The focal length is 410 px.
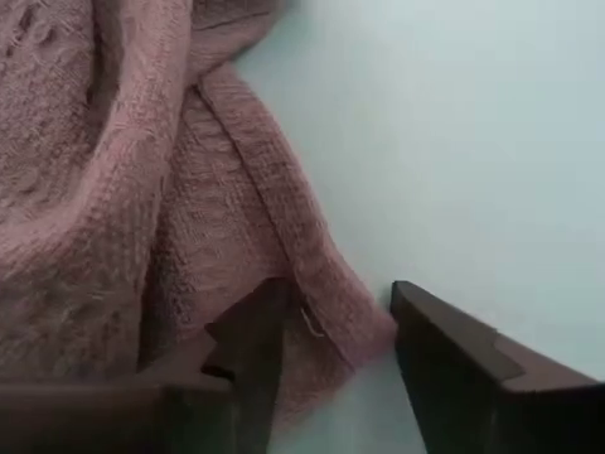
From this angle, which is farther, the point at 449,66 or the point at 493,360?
the point at 449,66

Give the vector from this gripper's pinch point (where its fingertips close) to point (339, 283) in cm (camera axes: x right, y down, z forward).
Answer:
(0.1, -0.4, 0.1)

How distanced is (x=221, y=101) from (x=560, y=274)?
11.0 cm

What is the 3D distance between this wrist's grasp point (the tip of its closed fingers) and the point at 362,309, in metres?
0.007

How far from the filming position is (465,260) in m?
0.114

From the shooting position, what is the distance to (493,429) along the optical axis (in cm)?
6.0

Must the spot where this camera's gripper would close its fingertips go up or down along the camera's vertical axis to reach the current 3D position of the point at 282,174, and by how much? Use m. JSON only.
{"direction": "up", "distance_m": 0.034}

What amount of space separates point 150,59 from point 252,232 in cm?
5.4

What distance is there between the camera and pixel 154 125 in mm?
105

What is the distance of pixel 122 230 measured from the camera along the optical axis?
102mm

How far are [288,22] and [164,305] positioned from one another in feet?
0.310

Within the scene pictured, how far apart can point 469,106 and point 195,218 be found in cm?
9.0

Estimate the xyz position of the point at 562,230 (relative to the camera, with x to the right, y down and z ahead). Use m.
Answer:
(0.075, 0.001, 0.117)

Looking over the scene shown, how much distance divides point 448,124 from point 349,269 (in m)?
0.054

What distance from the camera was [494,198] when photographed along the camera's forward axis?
0.391ft

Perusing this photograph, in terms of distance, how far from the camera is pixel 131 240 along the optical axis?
4.08 inches

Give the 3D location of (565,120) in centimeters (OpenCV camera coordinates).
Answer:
(8.2, -3.3, 12.7)

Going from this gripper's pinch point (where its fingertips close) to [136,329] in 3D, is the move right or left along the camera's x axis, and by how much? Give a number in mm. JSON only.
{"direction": "left", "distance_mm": 52}

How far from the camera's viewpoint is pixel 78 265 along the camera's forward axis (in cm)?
10.0

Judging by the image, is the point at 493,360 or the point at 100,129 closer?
the point at 493,360

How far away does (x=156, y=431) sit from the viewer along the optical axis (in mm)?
35

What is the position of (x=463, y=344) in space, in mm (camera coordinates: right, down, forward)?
(28, 20, 70)

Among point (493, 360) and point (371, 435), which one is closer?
point (493, 360)

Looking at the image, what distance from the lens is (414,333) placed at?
8.8 centimetres

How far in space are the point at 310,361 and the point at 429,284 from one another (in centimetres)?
3.9
